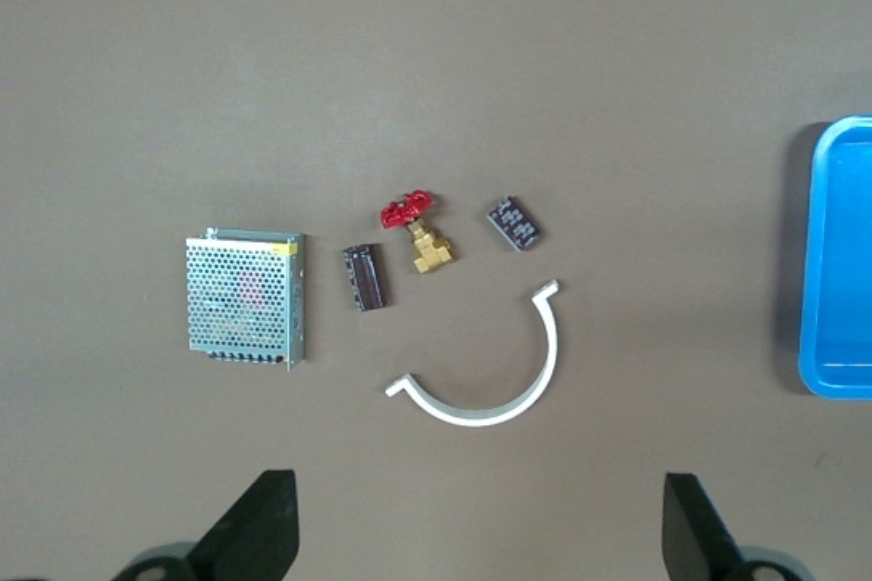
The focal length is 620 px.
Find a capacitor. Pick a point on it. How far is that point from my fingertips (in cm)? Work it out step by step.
Where the fingertips would meet: at (479, 506), depth ≈ 16.4 cm
Capacitor: at (365, 278), depth ≈ 59.7 cm
Ahead = object depth − fingertip depth = 59.7 − 16.4 = 43.3 cm
Right of the fingertips ≈ -13.7 cm
Down from the fingertips ≈ -5.6 cm
Distance = √(ahead² + right² + down²) = √(43.3² + (-13.7)² + (-5.6)²) = 45.8 cm
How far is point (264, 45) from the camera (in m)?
0.59
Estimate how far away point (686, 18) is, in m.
0.57
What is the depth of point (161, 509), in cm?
67.0
